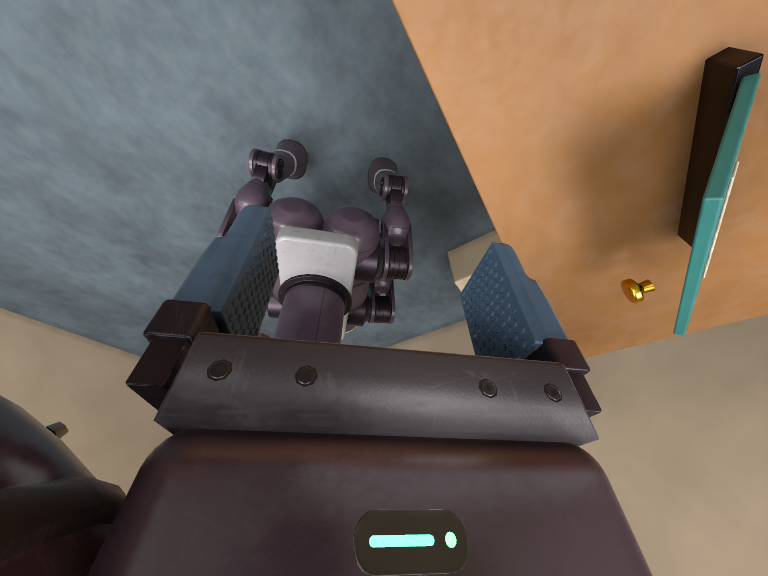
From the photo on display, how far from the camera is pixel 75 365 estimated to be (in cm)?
190.0

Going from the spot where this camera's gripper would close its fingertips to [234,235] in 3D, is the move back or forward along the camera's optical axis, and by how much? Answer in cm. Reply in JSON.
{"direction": "back", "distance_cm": 3.6}

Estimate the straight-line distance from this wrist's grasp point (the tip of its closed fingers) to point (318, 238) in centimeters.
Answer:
51.5

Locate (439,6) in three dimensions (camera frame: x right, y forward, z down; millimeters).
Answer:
(45, 223, -228)

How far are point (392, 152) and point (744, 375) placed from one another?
5.205 ft

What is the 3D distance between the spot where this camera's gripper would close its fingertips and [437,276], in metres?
1.462

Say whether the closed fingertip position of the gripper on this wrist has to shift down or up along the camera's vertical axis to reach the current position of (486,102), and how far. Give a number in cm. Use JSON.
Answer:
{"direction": "up", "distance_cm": 17.0}

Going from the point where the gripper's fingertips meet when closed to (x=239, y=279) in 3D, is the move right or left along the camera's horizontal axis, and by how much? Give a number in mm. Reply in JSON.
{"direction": "left", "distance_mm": 43}

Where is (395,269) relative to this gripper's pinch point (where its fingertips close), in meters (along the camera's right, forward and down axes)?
(0.033, 0.618, -0.036)

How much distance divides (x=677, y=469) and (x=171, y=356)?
161.8 centimetres

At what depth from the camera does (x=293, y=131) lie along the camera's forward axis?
988 millimetres

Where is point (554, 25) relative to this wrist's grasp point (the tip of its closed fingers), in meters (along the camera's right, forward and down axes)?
(0.145, 0.102, -0.207)

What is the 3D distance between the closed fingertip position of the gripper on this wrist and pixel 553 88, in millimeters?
278

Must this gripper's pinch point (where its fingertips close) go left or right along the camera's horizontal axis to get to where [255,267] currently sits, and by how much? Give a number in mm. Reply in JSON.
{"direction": "left", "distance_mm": 45}

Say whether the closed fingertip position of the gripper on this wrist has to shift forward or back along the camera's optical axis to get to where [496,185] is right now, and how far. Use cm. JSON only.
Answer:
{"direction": "forward", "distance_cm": 20.9}

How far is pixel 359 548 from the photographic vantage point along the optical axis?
4.3cm

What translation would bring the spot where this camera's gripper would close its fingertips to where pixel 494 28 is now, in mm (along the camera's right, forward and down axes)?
(95, 103, -205)

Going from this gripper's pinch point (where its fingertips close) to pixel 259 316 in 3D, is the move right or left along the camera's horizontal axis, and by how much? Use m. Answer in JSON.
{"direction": "left", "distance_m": 0.048}

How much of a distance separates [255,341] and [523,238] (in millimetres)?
419

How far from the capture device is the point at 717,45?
0.243 metres
